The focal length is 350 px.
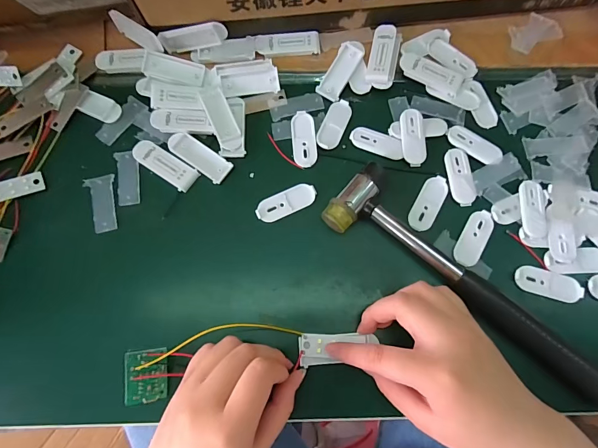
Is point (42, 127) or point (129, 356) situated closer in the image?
point (129, 356)

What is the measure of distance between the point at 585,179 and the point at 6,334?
0.469 metres

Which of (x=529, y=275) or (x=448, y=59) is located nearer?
(x=529, y=275)

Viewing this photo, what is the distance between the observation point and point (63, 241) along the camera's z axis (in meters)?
0.287

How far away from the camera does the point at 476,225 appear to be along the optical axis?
0.911 feet

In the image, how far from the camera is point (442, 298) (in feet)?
0.764

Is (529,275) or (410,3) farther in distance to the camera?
(410,3)

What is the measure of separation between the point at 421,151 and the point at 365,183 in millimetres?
66

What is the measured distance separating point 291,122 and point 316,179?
0.183 feet

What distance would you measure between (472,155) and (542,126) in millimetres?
71

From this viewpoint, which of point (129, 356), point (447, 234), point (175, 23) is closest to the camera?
point (129, 356)

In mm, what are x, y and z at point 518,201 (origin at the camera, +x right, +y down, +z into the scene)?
(178, -18, 280)

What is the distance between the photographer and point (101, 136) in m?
0.309

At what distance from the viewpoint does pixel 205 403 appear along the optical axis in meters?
0.199

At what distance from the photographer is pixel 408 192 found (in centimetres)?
28.9

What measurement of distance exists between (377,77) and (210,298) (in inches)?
9.11

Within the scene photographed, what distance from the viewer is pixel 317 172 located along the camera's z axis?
29.4cm

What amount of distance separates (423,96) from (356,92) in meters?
0.060

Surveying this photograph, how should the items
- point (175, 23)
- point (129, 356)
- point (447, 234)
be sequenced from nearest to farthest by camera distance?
point (129, 356)
point (447, 234)
point (175, 23)

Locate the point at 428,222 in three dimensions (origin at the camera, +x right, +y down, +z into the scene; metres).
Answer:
(0.104, -0.002, 0.281)

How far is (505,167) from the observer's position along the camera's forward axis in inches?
11.32

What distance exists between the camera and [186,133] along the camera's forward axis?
301 millimetres

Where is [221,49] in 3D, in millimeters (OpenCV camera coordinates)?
(-69, -156, 320)
